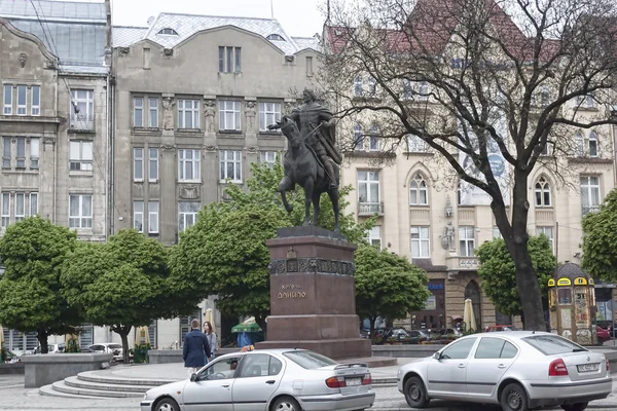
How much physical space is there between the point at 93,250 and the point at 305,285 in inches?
821

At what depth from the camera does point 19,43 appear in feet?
165

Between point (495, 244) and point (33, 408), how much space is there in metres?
32.0

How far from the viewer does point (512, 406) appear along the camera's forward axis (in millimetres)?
14547

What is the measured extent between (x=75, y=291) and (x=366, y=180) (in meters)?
21.2

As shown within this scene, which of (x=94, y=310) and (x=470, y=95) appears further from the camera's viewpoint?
(x=94, y=310)

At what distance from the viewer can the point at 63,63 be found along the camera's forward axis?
52.0m

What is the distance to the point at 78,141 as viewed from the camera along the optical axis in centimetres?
5072

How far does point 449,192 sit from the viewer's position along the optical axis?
179 feet

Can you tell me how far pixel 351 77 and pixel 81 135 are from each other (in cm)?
2756

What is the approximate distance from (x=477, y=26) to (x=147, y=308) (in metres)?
19.9

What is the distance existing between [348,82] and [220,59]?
27.3 m

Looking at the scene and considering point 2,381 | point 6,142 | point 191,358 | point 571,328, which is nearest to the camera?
point 191,358

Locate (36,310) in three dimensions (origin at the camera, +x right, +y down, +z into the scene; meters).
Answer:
(-11.41, 4.42, 38.31)

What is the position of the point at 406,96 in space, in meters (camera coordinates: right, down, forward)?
(3.02, -3.36, 28.05)

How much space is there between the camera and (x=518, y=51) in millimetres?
26641

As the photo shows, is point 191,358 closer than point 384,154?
Yes

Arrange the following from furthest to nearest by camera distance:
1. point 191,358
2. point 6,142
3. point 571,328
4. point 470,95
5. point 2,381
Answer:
1. point 6,142
2. point 571,328
3. point 2,381
4. point 470,95
5. point 191,358

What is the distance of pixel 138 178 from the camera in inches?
2020

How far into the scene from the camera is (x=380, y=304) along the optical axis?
41.8 metres

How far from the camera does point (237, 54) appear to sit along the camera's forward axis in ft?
175

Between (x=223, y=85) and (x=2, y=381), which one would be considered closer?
(x=2, y=381)

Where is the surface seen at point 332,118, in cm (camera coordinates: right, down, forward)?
(60, -214, 2252)
